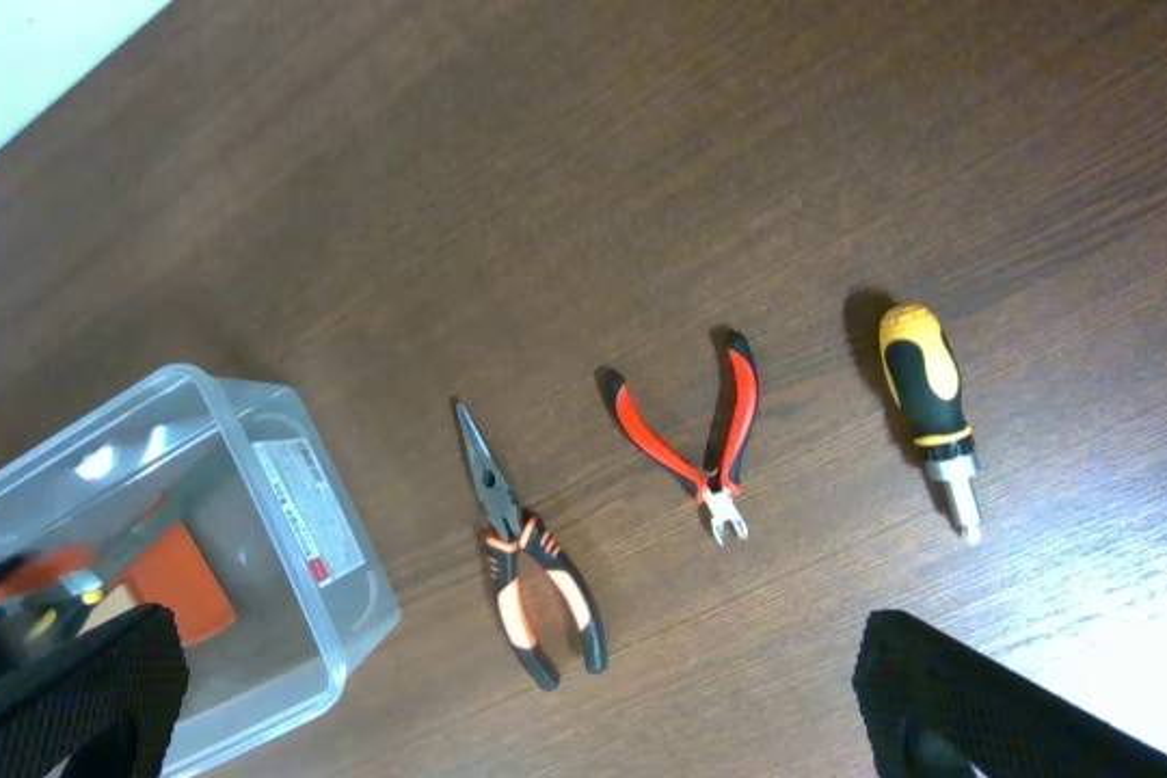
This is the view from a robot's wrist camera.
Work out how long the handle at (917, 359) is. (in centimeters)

Probably 6.9 centimeters.

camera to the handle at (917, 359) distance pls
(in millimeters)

About 325 millimeters from the camera.

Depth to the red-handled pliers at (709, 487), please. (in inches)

14.5 inches or so.

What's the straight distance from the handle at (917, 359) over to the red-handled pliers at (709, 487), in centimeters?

Best guess: 11.6 centimeters.

